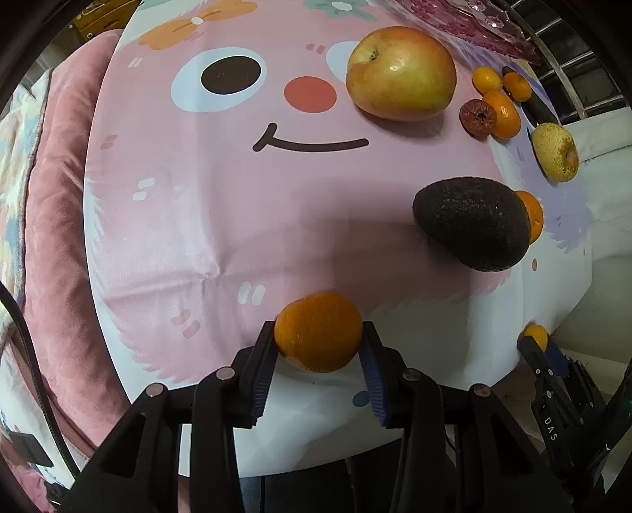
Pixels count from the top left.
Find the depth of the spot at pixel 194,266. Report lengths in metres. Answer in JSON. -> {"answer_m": 0.120}
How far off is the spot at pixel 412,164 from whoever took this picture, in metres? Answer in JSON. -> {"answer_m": 0.141}
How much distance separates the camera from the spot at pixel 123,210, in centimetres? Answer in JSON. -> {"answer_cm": 11.1}
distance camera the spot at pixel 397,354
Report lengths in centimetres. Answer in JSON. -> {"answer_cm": 8.9}
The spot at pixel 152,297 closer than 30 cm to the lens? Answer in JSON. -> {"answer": true}
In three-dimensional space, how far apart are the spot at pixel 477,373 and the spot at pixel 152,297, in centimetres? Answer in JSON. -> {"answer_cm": 24.6}
